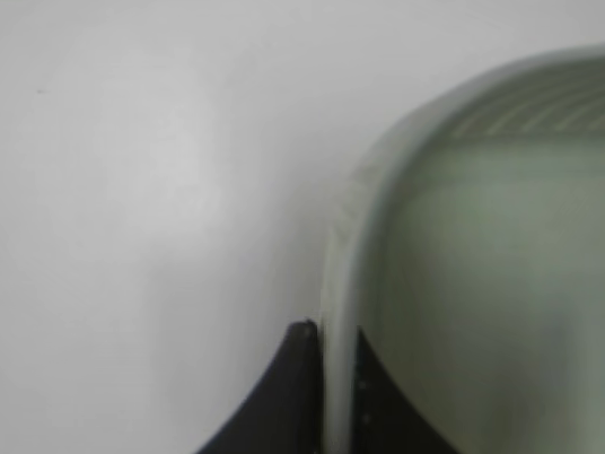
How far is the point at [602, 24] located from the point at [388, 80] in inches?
3.9
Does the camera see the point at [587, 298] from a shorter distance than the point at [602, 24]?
yes
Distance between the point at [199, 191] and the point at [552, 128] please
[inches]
5.3
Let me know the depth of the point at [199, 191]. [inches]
9.0
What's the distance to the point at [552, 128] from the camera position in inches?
7.4
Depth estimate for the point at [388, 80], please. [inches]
9.2
